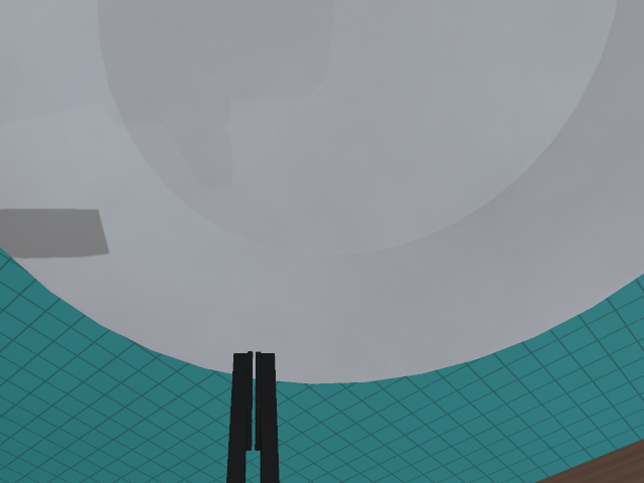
> How far past the fingertips, in the pointing direction, is the spot at pixel (489, 386) in cm? A rough figure will do. Just the number.
7
> How much reach is still needed along the approach axis to get level with the plate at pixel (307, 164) in cm? A rough figure will do. Just the number.
6
> What's the remaining forward stroke to the spot at pixel (175, 308) in cm? A rough figure will do. Just the number.
5
